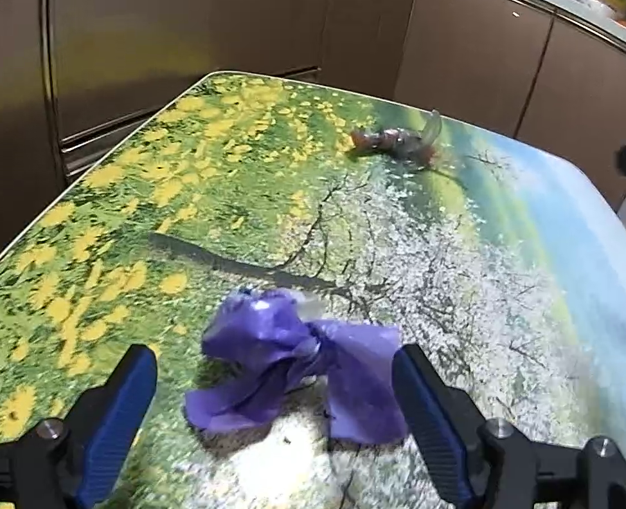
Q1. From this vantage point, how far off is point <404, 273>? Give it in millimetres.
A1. about 249 millimetres

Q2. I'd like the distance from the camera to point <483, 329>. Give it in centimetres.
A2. about 22.3 centimetres

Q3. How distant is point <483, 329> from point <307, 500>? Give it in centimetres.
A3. about 14.7 centimetres

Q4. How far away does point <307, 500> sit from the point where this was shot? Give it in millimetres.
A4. about 133 millimetres

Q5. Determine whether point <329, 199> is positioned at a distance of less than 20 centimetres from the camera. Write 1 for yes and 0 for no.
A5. 0

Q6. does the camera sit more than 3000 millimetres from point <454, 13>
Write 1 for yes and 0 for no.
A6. 0

